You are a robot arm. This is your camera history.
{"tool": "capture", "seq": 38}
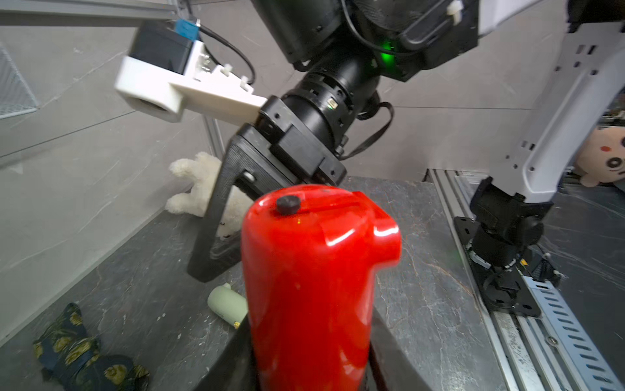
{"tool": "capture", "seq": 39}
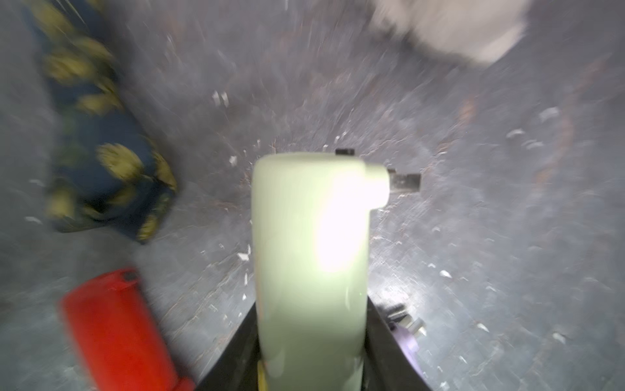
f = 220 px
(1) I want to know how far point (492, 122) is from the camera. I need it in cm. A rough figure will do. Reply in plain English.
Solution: About 21 cm from the camera.
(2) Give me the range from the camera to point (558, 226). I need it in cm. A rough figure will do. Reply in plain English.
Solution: I'd say 21 cm.
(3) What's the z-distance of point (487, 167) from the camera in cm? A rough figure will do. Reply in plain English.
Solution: Roughly 21 cm from the viewpoint.
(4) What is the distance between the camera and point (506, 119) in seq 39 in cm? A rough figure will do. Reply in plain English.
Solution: Approximately 21 cm.
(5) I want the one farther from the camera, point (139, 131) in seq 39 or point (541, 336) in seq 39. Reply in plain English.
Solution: That's point (541, 336) in seq 39.
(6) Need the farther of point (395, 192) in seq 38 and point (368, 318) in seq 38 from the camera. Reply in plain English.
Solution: Probably point (395, 192) in seq 38.
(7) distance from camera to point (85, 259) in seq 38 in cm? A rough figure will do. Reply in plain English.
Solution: Close to 45 cm.
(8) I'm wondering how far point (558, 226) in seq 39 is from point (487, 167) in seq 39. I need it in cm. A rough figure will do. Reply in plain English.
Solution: It's about 9 cm.
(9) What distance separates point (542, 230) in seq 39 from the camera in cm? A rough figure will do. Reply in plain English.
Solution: The camera is 21 cm from point (542, 230) in seq 39.
